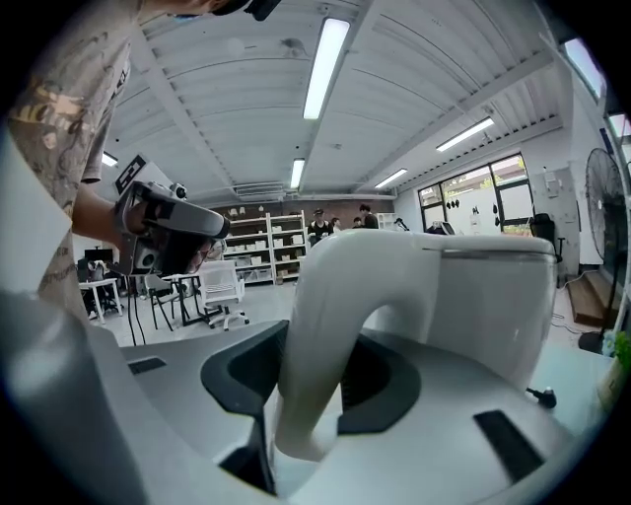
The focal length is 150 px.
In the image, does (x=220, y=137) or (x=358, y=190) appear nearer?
(x=220, y=137)

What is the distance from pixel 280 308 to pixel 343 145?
3.326 metres

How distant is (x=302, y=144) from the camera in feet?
8.405

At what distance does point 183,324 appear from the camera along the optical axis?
1637mm

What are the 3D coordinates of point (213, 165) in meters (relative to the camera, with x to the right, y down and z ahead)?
(-2.041, -1.693, 2.424)

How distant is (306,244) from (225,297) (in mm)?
2982

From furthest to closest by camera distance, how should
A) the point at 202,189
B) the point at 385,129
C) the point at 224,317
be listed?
the point at 202,189 > the point at 385,129 > the point at 224,317

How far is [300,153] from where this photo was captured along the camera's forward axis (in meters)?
2.864

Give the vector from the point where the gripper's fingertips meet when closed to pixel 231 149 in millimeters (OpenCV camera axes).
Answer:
(-1588, -1957, 2202)

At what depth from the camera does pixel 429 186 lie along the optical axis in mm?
3993

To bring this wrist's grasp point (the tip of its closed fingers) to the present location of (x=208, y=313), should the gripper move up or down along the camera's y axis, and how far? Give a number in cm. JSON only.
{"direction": "down", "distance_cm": 90.9}

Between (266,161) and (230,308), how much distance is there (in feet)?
10.302

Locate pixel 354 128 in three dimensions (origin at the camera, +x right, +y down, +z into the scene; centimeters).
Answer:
(69.3, -212.6, 216.1)

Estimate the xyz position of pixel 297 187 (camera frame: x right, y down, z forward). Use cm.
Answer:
(-53.8, -186.0, 430.4)

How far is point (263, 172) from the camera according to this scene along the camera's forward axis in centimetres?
342.1

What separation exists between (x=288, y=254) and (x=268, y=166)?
2.538 meters

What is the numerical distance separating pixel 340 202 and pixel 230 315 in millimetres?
4457

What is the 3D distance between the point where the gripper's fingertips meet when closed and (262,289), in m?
3.823

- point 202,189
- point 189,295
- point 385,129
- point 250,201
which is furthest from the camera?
point 250,201

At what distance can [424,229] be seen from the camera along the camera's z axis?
4421 millimetres

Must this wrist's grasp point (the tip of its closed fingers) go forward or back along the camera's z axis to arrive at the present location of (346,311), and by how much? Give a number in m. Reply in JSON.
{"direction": "back", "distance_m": 0.048}

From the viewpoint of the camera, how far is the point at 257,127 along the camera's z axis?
193.1cm

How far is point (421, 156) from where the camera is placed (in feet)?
9.583

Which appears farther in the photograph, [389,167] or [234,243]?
[234,243]

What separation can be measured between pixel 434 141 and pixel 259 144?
3621 mm

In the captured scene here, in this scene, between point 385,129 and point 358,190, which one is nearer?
point 385,129

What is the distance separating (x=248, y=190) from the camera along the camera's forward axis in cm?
396.8
